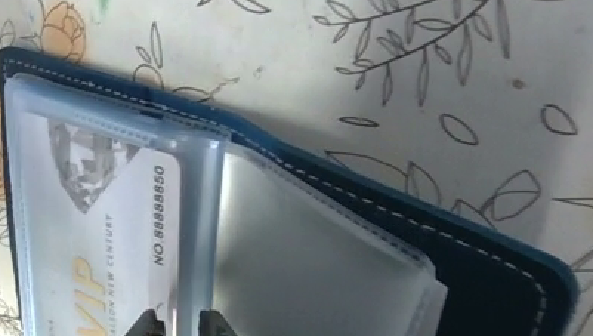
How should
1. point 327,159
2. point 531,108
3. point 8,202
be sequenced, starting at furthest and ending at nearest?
1. point 8,202
2. point 327,159
3. point 531,108

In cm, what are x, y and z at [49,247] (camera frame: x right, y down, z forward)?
(-6.8, 2.2, 16.7)

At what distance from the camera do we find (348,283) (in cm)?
12.9

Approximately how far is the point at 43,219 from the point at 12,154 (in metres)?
0.019

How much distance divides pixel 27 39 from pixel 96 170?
5.3 cm

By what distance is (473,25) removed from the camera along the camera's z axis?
0.113 m

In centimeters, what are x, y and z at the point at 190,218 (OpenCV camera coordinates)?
(-2.4, 1.1, 14.1)

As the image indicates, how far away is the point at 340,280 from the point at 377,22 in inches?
1.92

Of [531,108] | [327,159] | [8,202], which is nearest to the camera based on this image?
[531,108]

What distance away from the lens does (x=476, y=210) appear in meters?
0.121

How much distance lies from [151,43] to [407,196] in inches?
2.72

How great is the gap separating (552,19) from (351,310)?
0.061 metres

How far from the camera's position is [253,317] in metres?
0.145

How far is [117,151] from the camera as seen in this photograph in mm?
144

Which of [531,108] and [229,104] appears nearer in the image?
[531,108]

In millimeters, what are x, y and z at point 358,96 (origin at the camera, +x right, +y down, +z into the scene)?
(11, -13, 127)

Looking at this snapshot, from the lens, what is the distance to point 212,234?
0.475 ft

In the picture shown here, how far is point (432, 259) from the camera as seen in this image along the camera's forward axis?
123mm

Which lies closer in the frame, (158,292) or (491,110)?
(491,110)

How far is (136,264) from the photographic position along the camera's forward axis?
0.496 ft

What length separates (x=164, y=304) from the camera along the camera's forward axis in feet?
0.492

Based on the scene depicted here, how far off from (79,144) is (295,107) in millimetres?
54

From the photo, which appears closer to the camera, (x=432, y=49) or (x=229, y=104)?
(x=432, y=49)
